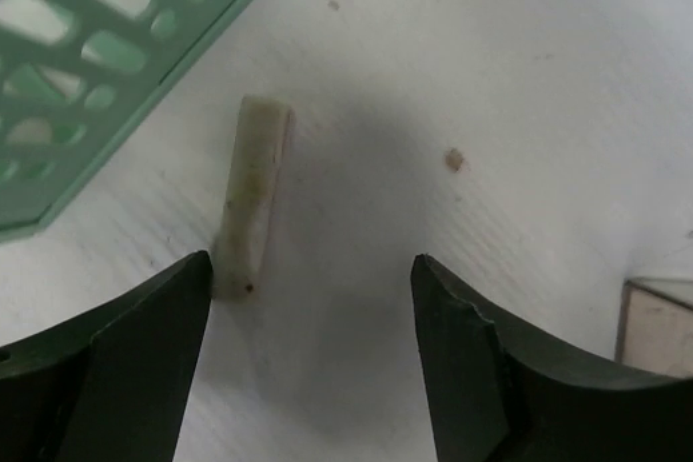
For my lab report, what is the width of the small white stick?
0.5 inches.

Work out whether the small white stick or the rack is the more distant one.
The small white stick.

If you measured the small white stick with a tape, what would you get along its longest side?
2.2 inches.

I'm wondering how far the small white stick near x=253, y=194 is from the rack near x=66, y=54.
2.2 inches.

